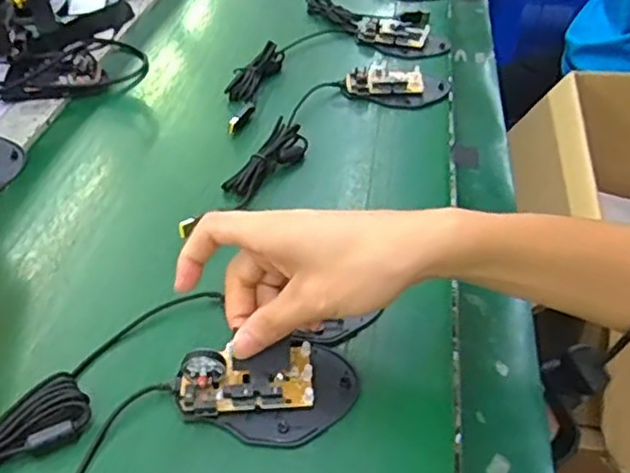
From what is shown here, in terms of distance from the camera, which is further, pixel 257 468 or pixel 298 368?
pixel 298 368

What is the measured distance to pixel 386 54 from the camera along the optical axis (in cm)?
76.9

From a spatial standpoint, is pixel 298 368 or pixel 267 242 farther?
pixel 298 368

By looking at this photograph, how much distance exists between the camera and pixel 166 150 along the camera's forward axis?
2.016 feet

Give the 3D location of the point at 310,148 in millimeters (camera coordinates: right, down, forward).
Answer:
(-4, -81, 615)

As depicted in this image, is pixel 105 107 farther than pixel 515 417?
Yes

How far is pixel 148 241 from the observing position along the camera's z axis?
1.773 ft

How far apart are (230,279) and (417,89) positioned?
1.200 ft

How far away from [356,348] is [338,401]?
1.67 inches

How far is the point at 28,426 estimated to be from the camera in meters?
0.38

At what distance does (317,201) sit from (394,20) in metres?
0.34

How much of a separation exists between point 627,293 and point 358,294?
0.15 m

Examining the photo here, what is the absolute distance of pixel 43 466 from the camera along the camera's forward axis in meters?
0.38

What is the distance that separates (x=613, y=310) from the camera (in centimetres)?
37.7

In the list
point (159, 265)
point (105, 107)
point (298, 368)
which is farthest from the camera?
point (105, 107)

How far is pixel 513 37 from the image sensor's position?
1833 millimetres

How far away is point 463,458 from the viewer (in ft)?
1.23

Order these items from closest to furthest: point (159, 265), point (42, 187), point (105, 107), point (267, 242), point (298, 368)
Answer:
1. point (267, 242)
2. point (298, 368)
3. point (159, 265)
4. point (42, 187)
5. point (105, 107)

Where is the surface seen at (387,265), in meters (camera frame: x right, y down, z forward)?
(0.038, 0.015, 0.355)

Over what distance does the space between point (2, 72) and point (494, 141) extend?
1.708 feet

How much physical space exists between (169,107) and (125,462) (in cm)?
40.1

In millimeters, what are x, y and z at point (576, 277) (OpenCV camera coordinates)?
(143, 22, 365)

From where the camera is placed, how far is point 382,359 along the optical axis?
42.9cm
